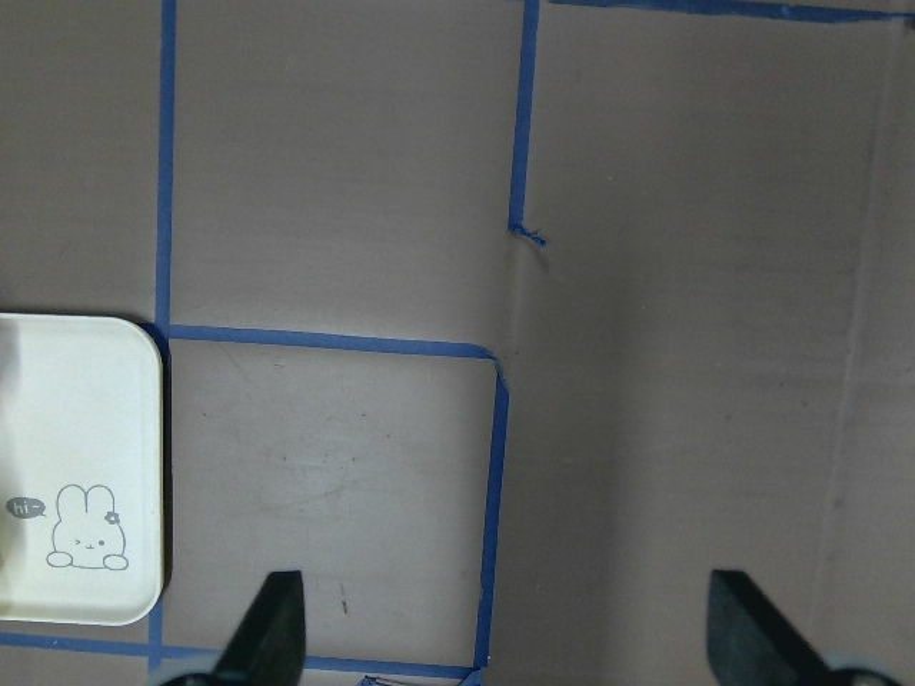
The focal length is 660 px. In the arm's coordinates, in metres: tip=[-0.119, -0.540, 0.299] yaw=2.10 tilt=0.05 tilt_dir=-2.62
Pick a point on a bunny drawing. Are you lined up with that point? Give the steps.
Bunny drawing: at (87, 535)
Where the gripper would land: (482, 401)
Error right in the image ≈ -0.287 m
Error up in the image ≈ -0.092 m
Image right, in the arm's axes = (cos(yaw), sin(yaw)) = (cos(2.10), sin(2.10)) = (-0.505, 0.863)
Image up, in the arm's axes = (-sin(yaw), cos(yaw)) = (-0.863, -0.505)
Move = error right × image right + error up × image up = -0.287 × (-0.505, 0.863) + (-0.092) × (-0.863, -0.505) = (0.224, -0.201) m
Target = tip + move = (-0.119, -0.540) + (0.224, -0.201) = (0.105, -0.741) m
Length of the move = √(0.224² + (-0.201)²) = 0.301 m
Lined up (within 0.02 m)? 0.301 ≥ 0.02, so no
